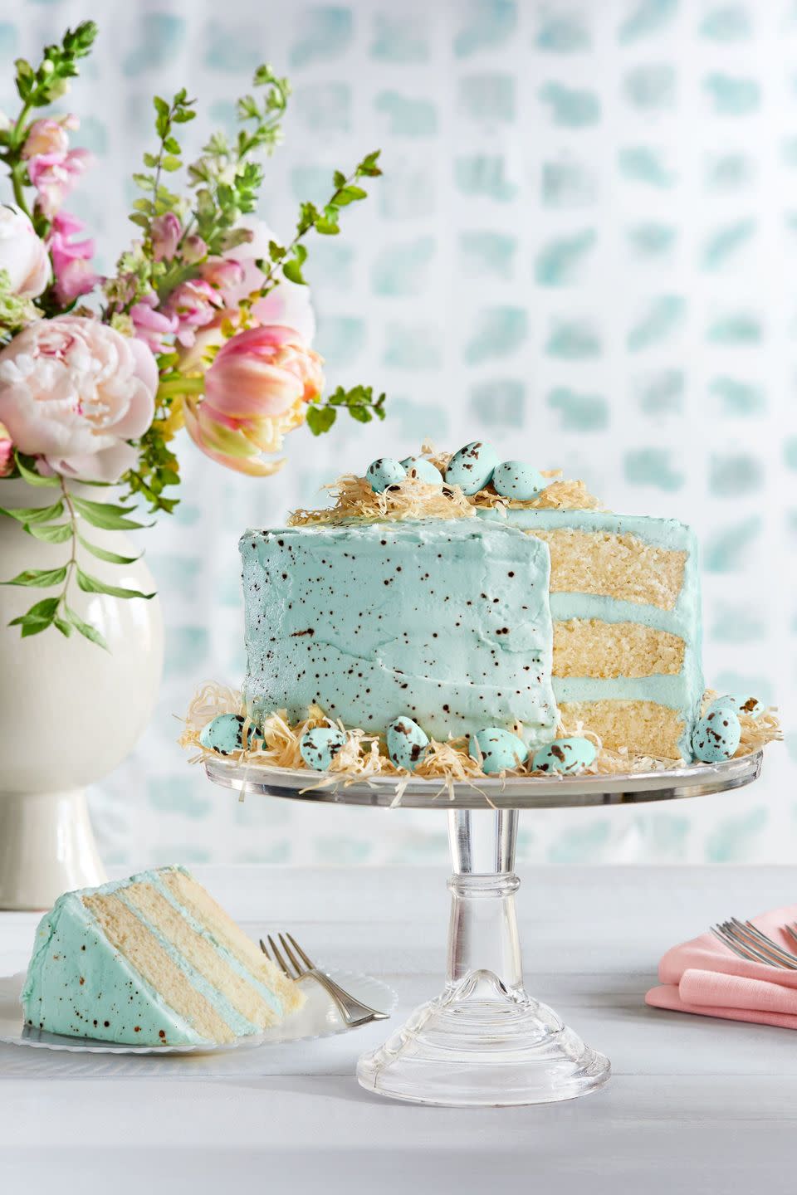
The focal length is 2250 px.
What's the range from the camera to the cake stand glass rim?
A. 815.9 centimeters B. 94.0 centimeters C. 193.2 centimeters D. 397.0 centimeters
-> B
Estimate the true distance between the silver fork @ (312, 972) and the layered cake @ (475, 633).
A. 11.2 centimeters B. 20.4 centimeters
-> B
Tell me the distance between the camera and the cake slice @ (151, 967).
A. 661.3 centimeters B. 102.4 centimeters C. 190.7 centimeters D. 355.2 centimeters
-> B
